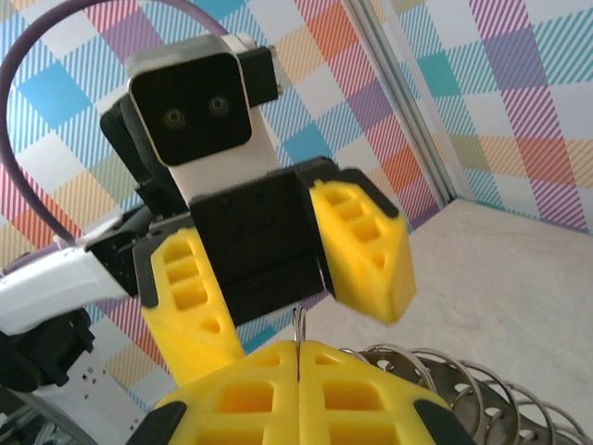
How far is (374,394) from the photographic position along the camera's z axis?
0.069 metres

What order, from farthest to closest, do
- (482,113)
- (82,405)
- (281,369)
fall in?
1. (482,113)
2. (82,405)
3. (281,369)

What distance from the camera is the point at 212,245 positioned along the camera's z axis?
168 mm

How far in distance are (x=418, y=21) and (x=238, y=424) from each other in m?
0.757

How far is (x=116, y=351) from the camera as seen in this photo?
80.5cm

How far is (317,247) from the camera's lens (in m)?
0.173

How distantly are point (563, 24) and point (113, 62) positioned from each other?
0.701 m

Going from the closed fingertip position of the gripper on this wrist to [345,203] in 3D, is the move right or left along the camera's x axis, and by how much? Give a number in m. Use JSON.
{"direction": "right", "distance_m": 0.020}

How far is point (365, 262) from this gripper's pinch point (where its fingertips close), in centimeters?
4.2

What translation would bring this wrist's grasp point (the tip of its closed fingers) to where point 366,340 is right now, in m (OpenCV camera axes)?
(0.134, 0.178, 0.569)

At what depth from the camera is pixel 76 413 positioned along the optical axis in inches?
17.18

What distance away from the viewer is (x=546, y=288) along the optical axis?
1.799ft

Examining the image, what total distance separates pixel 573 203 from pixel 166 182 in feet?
2.161

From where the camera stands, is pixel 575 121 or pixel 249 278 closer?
pixel 249 278

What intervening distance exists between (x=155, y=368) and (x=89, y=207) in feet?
1.305

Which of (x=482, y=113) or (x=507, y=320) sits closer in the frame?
(x=507, y=320)

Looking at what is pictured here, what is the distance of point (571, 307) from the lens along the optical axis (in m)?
0.504

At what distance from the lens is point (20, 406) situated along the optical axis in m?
1.196

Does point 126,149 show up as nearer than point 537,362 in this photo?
Yes

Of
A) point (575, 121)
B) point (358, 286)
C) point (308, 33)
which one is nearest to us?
point (358, 286)

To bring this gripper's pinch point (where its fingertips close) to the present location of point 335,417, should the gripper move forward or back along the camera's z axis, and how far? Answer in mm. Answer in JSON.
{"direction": "back", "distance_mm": 34}

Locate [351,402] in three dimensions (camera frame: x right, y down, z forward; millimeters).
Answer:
(12, 35, 72)

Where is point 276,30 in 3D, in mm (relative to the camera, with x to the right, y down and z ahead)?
(-31, -389, 727)

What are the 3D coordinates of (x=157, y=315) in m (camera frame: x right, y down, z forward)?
(-0.041, 0.028, 0.111)

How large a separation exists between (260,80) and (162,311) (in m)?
0.099

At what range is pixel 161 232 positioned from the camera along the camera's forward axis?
0.159 meters

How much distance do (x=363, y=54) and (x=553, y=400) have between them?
0.698 m
